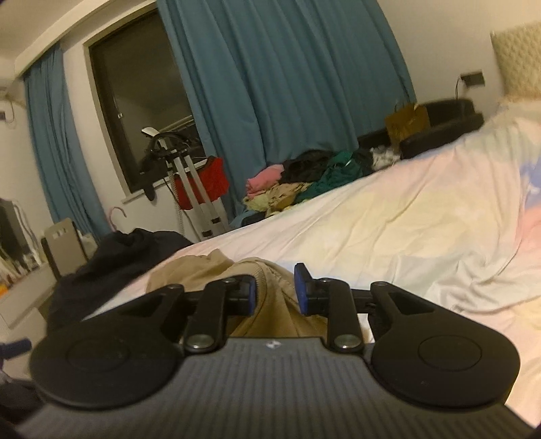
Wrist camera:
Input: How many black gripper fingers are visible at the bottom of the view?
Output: Two
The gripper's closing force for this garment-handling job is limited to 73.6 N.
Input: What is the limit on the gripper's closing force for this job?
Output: 73.6 N
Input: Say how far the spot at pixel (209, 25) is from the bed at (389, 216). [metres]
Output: 1.7
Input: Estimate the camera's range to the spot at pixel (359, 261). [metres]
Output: 0.4
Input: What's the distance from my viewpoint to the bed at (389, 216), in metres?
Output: 0.5
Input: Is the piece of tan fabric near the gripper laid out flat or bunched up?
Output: Bunched up
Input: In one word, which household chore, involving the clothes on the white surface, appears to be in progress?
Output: Laundry
